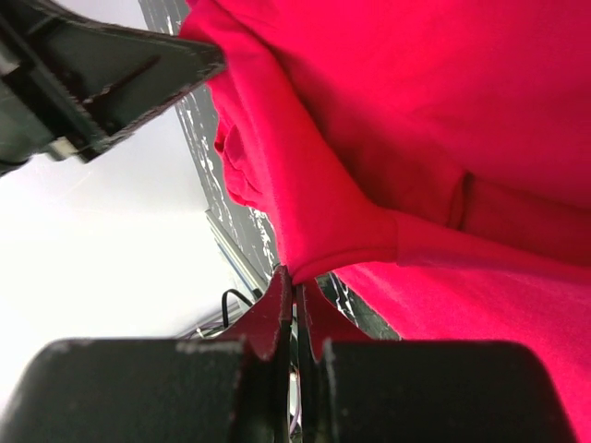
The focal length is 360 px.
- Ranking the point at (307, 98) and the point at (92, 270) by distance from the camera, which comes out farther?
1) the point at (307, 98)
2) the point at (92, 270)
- 2
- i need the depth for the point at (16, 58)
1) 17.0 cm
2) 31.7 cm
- 1
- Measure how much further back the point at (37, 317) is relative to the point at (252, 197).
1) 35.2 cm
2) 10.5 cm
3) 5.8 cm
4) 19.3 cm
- 1
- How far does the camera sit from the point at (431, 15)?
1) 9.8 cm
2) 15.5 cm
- 1
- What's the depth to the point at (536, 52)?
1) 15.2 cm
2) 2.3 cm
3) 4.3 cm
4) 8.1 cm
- 4
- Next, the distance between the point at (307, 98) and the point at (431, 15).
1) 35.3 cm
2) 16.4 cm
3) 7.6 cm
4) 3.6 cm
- 3
